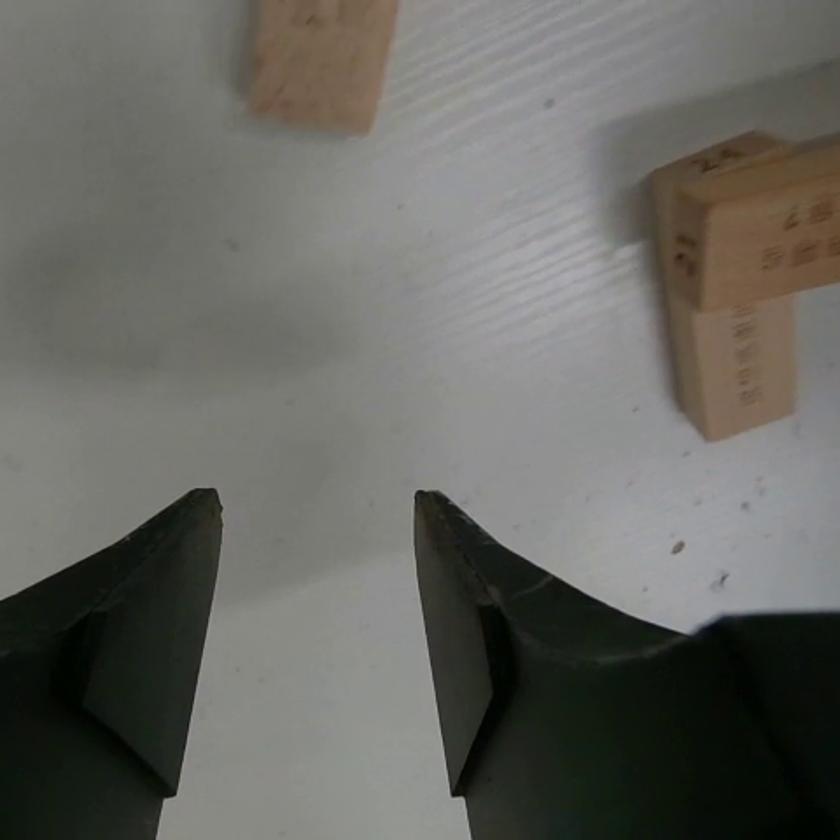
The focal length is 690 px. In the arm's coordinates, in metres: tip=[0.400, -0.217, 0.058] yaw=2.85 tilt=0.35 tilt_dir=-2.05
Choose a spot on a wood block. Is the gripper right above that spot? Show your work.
Wood block: pixel (321, 60)
Where the gripper would land: (306, 409)
Error right in the picture ≈ 0.004 m
Error up in the picture ≈ 0.084 m
Picture right, in the arm's axes = (cos(yaw), sin(yaw)) = (cos(2.85), sin(2.85)) = (-0.958, 0.287)
Picture up, in the arm's axes = (-sin(yaw), cos(yaw)) = (-0.287, -0.958)
Move = error right × picture right + error up × picture up = 0.004 × (-0.958, 0.287) + 0.084 × (-0.287, -0.958) = (-0.028, -0.079) m
New position = tip + move = (0.400, -0.217) + (-0.028, -0.079) = (0.372, -0.296) m
Distance to move = √((-0.028)² + (-0.079)²) = 0.084 m
Lined up (within 0.02 m)? 0.084 ≥ 0.02, so no
